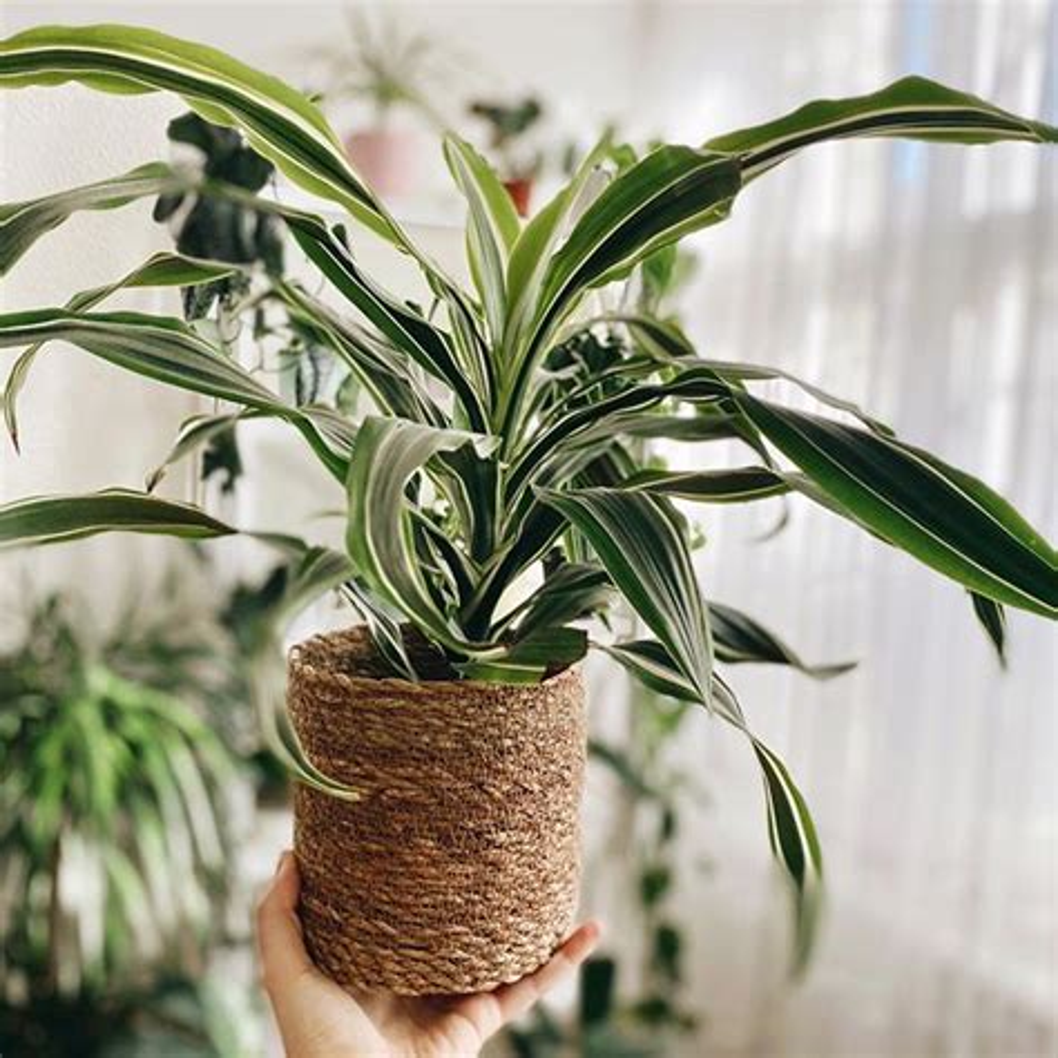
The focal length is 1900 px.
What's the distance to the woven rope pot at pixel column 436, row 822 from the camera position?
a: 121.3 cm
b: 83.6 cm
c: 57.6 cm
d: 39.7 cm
b

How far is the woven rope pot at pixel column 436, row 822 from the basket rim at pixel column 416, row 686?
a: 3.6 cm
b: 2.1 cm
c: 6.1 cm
c

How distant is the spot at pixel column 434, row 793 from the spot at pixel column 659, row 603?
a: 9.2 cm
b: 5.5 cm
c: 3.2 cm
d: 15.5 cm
d

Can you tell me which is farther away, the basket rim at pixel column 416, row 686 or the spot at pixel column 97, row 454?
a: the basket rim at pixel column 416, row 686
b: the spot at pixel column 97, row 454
b

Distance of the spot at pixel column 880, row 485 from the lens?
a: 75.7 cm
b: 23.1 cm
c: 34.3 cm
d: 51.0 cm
a

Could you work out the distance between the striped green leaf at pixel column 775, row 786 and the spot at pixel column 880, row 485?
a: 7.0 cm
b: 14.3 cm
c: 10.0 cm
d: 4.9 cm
b

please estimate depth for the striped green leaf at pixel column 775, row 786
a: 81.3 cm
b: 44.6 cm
a

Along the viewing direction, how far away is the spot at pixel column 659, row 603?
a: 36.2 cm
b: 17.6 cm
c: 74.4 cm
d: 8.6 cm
c

